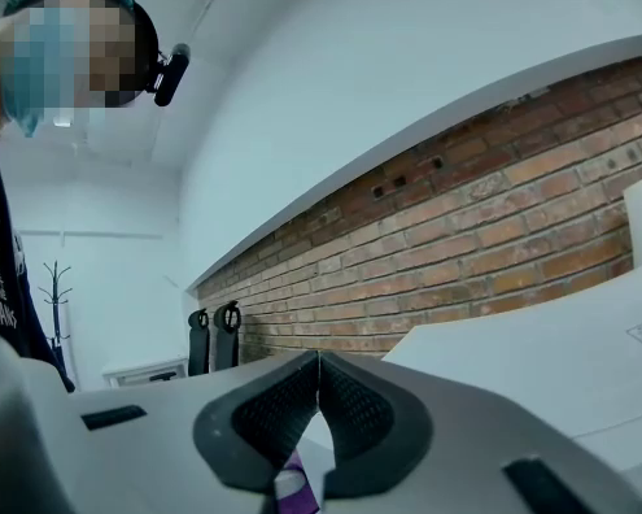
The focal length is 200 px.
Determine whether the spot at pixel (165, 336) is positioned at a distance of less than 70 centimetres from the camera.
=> No
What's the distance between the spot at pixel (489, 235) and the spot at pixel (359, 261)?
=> ~38.2 centimetres
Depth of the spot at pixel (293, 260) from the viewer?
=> ~86.8 centimetres
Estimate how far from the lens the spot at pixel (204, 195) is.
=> ~140.3 centimetres
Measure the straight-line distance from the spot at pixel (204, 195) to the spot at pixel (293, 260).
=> ~110.6 centimetres
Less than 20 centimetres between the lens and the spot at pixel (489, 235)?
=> No
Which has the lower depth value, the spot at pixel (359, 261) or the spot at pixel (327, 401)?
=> The spot at pixel (327, 401)
